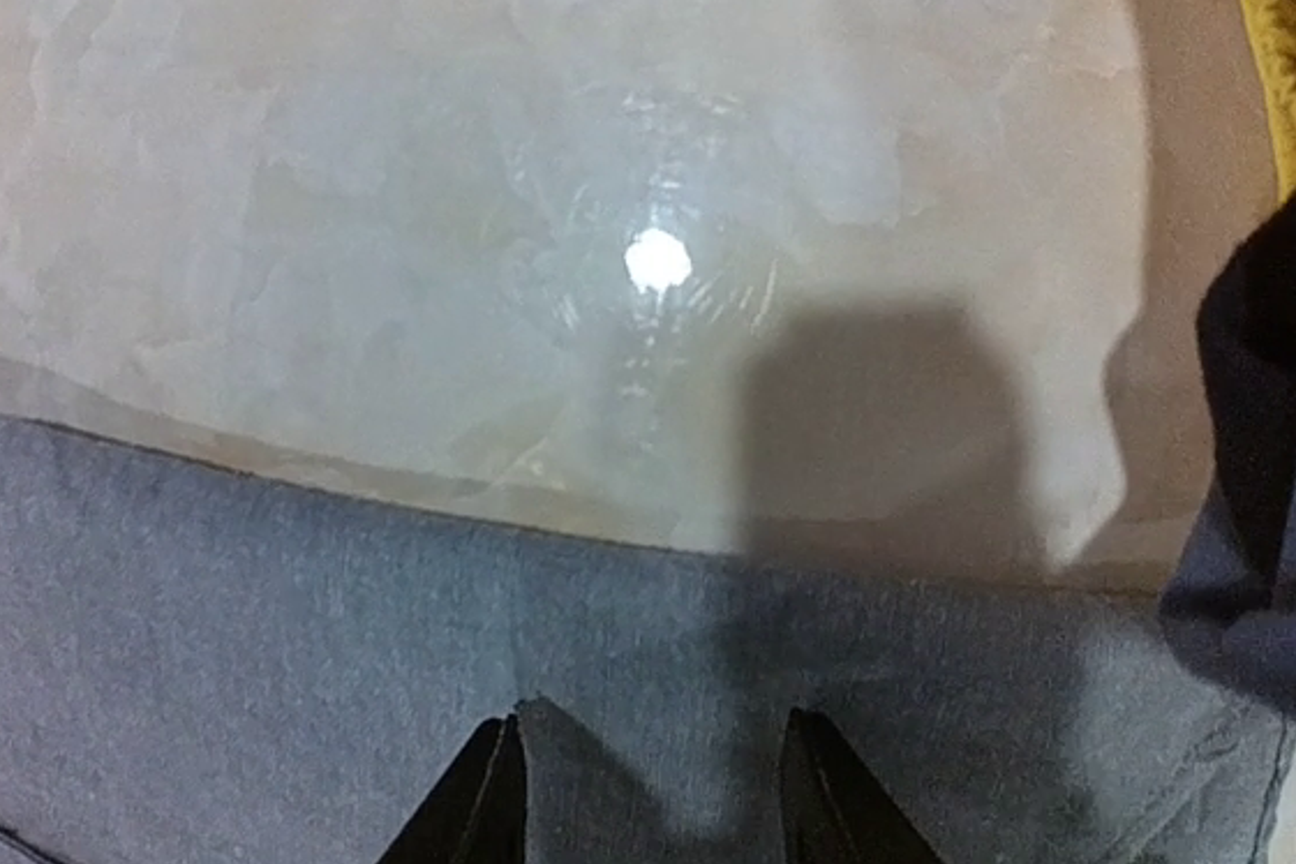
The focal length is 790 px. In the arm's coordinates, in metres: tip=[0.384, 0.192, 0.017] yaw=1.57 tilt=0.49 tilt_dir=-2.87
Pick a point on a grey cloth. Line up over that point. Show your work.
Grey cloth: pixel (202, 680)
Going straight down, the gripper lands at: (658, 736)
Gap right in the picture ≈ -0.075 m
Gap up in the picture ≈ 0.000 m
Picture right, in the arm's axes = (cos(yaw), sin(yaw)) = (cos(1.57), sin(1.57)) = (0.001, 1.000)
Picture up, in the arm's axes = (-sin(yaw), cos(yaw)) = (-1.000, 0.001)
Move = gap right × picture right + gap up × picture up = -0.075 × (0.001, 1.000) + 0.000 × (-1.000, 0.001) = (0.000, -0.075) m
New position = tip + move = (0.384, 0.192) + (0.000, -0.075) = (0.384, 0.117) m
Distance to move = √(0.000² + (-0.075)²) = 0.075 m
Lined up before the move (within 0.02 m)? 0.075 ≥ 0.02, so no
